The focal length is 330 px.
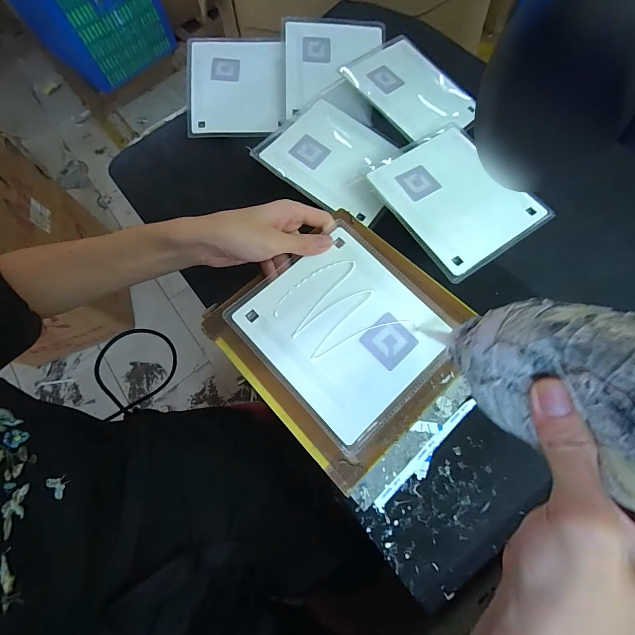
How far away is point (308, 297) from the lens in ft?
1.043

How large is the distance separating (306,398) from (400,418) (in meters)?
0.082

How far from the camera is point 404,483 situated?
1.036 ft

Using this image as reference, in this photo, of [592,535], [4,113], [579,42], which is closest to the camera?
[592,535]

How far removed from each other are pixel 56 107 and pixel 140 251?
196.8cm

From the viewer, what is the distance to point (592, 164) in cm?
48.1

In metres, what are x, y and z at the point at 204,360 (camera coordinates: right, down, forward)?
(-0.393, 0.151, 1.146)

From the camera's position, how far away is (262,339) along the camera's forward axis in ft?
0.997

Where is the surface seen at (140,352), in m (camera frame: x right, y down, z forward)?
(-0.633, 0.127, 1.171)

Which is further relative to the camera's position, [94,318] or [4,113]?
[4,113]

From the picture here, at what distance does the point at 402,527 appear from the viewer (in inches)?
11.87

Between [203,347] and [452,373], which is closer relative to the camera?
[452,373]

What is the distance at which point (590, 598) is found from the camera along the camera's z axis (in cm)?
12.4

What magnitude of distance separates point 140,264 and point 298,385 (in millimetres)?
191

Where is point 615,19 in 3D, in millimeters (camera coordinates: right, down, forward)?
(391, -390, 432)

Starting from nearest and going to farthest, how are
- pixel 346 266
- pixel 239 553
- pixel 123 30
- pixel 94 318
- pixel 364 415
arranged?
pixel 364 415 → pixel 346 266 → pixel 239 553 → pixel 94 318 → pixel 123 30

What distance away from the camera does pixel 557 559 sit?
0.132 m

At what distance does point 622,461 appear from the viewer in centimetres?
12.7

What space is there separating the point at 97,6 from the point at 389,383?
183.1cm

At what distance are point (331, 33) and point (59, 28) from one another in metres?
1.625

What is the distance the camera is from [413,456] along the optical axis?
323 mm

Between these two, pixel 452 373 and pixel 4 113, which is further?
pixel 4 113

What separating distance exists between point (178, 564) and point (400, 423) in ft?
0.921
